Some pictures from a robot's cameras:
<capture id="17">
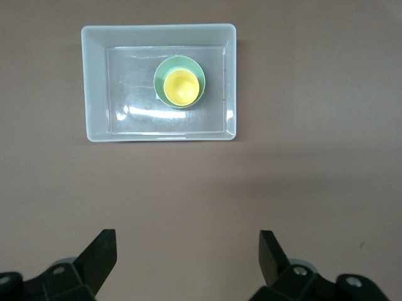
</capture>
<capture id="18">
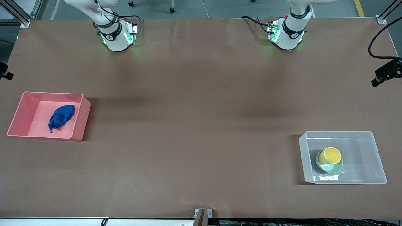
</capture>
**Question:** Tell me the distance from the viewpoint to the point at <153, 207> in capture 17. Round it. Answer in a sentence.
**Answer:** It's 64 cm away.

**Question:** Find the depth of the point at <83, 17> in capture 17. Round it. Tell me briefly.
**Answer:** 59 cm from the camera.

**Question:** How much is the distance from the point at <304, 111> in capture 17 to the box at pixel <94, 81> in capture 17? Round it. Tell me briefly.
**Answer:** Around 51 cm.

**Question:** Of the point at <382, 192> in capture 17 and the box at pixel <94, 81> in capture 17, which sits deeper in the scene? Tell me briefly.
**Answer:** Farther: the point at <382, 192> in capture 17

